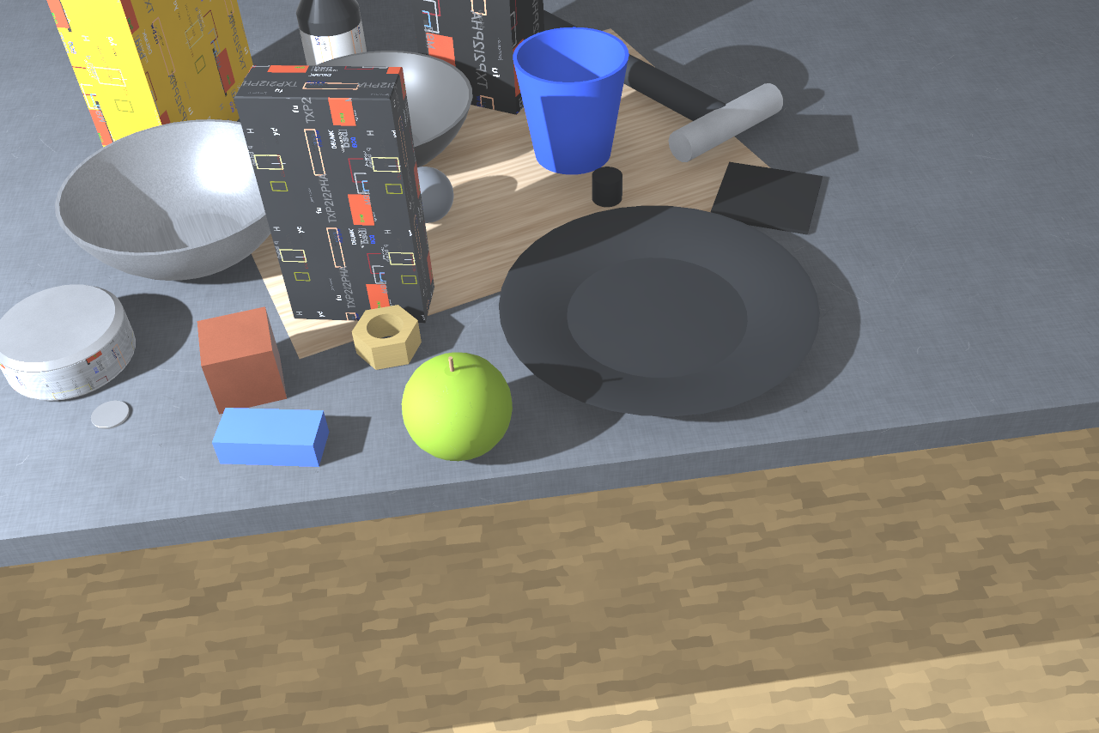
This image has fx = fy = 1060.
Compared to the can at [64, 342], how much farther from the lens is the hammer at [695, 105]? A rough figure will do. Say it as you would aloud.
Twenty centimetres.
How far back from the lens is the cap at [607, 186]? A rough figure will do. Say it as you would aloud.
Eighty-two centimetres.
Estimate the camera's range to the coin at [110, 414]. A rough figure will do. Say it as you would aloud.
Sixty-nine centimetres.
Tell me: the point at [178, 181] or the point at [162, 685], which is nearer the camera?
The point at [178, 181].
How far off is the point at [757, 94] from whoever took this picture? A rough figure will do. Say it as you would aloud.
Eighty-nine centimetres.
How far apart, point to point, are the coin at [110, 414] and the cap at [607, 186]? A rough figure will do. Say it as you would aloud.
Thirty-nine centimetres.
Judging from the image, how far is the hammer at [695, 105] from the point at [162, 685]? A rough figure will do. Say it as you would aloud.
One hundred two centimetres.
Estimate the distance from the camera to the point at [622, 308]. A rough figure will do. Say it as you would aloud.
Seventy-four centimetres.
